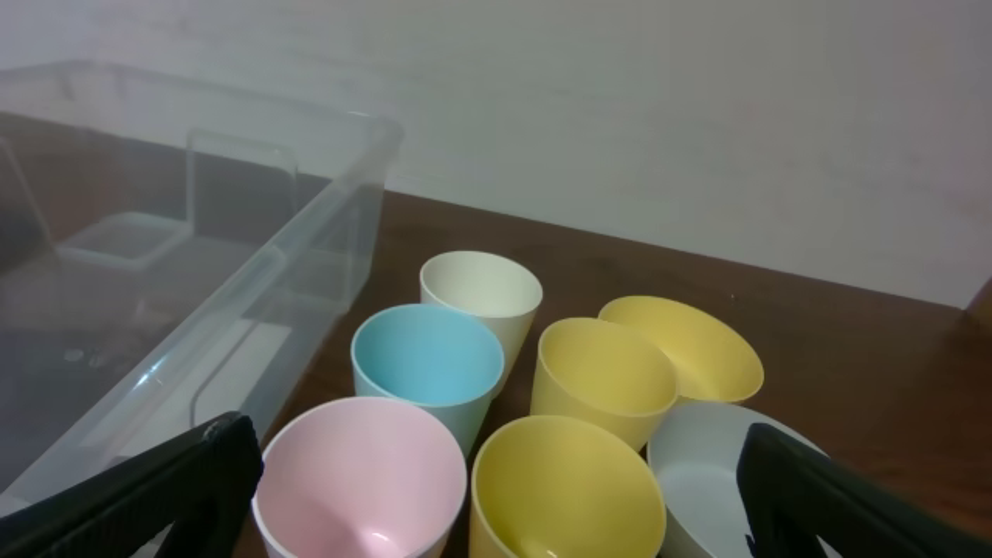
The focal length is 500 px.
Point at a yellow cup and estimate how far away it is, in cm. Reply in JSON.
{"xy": [566, 493], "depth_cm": 24.0}
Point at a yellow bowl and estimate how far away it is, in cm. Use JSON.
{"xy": [718, 363], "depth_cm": 39.1}
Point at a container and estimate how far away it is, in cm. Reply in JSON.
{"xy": [191, 188], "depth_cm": 43.5}
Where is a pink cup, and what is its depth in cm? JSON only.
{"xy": [360, 495], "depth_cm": 23.8}
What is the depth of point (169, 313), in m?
0.359
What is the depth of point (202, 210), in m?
0.443
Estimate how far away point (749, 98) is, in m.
0.521
